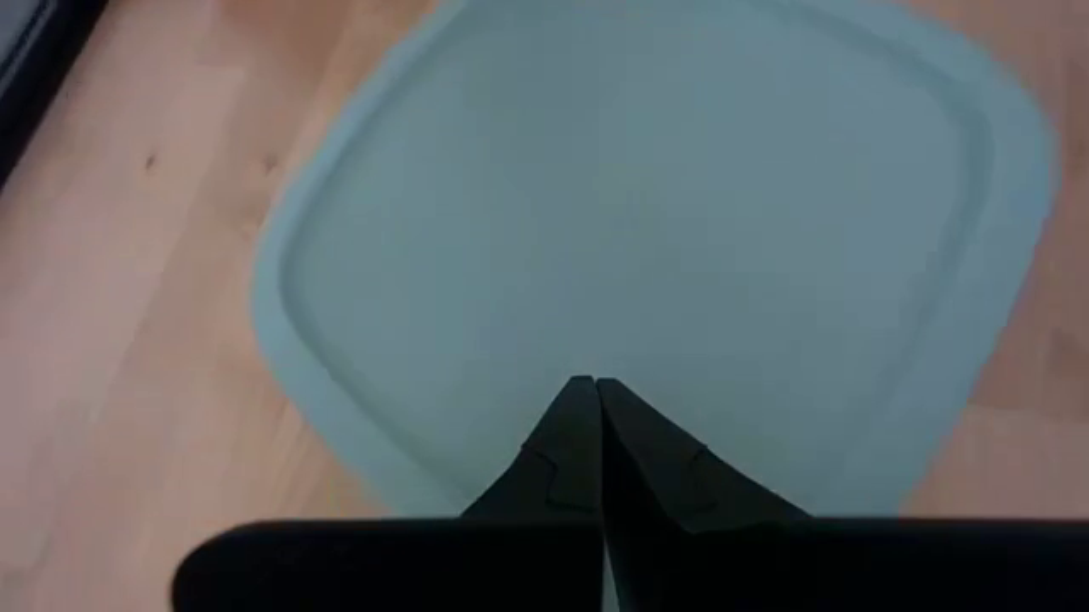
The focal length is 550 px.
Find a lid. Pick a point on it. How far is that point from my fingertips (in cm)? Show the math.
Where the fingertips would meet: at (599, 407), depth: about 11.0 cm
Lid: at (645, 223), depth: about 20.2 cm
Forward = object depth - fingertip depth = 20.2 - 11.0 = 9.2 cm
Right of the fingertips: about 2.6 cm
Down from the fingertips: about -5.1 cm
Total distance = sqrt(forward^2 + right^2 + down^2) = sqrt(9.2^2 + 2.6^2 + (-5.1)^2) = 10.8 cm
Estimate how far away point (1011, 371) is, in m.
0.16
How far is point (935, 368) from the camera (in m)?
0.17
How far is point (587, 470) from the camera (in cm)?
6.9
